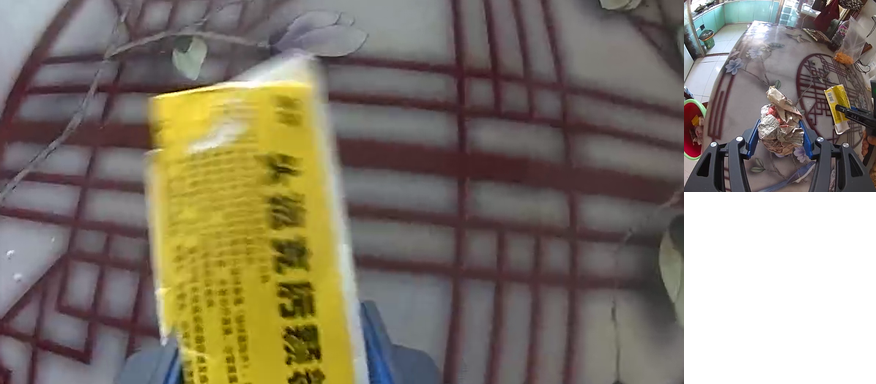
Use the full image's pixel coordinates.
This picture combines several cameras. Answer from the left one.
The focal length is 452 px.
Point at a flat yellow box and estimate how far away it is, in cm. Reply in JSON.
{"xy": [261, 298], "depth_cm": 9.3}
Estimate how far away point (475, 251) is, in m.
0.136
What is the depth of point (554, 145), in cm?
14.2
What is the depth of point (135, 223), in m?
0.156
